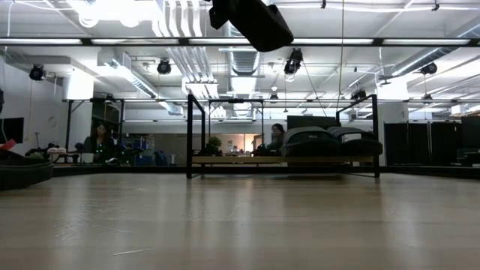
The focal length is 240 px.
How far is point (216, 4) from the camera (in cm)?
44.5
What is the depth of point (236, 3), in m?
0.43
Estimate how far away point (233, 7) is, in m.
0.43
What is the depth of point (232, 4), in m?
0.43
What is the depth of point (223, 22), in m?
0.45
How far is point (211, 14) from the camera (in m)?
0.45
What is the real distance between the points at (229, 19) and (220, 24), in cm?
2.0
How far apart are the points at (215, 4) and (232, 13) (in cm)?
3.7
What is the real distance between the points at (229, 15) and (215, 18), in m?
0.03
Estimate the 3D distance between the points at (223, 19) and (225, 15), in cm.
1.0
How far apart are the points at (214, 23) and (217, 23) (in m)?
0.007
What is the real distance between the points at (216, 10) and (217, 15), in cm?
0.9
